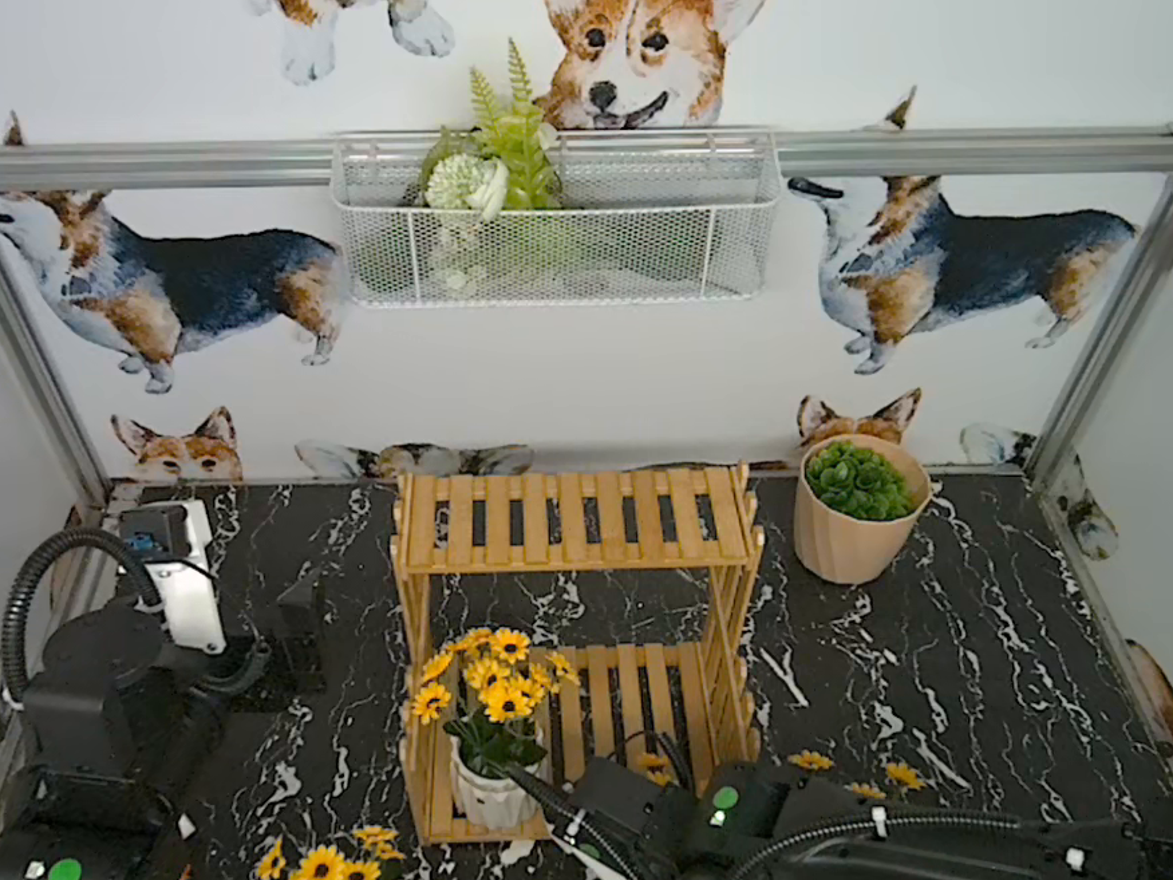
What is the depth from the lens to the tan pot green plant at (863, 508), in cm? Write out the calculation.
Actual span ≈ 16.6 cm
Edge pixels: (863, 434), (863, 583)
Span in the image = 583 − 434 = 149 px
Focal length ≈ 1000 px
Depth = focal length × actual span / span in the image = 1000 × 16.6 / 149 = 111.4 cm
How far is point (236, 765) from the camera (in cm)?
99.5
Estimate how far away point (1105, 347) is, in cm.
111.4
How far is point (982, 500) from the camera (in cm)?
122.6
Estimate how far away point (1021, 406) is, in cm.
121.7
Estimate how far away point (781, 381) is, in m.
1.18
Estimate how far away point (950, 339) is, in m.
1.14
